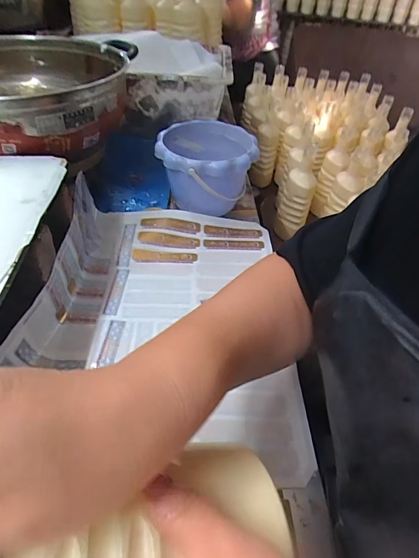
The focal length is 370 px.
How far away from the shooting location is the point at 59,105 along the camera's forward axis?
1.449 feet

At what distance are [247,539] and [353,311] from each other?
13.8 cm

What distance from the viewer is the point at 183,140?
23.52 inches

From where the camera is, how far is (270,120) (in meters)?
1.153

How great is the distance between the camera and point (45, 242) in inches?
15.35

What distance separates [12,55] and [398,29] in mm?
2344

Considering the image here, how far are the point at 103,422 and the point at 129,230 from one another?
439 millimetres

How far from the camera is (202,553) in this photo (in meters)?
0.161

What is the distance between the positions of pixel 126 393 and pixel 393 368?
0.500ft

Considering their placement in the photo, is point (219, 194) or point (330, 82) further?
point (330, 82)

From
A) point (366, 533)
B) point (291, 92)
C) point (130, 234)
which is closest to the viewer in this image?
point (366, 533)

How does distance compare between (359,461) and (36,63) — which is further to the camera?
(36,63)

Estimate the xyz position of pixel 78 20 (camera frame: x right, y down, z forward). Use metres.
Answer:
(-0.417, -0.823, 1.184)

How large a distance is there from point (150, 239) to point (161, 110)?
35.2 cm

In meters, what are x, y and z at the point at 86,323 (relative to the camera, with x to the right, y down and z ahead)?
(-0.147, 0.053, 0.446)

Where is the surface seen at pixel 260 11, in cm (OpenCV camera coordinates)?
(26.7, -141.0, 196.2)

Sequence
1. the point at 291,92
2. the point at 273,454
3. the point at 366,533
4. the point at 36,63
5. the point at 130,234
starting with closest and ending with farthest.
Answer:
the point at 366,533, the point at 273,454, the point at 130,234, the point at 36,63, the point at 291,92

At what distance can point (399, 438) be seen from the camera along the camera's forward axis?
0.216 metres

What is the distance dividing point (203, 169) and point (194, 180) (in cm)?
4.0

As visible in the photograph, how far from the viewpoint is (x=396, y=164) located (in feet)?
0.819

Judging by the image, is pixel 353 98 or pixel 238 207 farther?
pixel 353 98

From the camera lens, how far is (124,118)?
769mm

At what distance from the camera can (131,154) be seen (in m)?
0.741
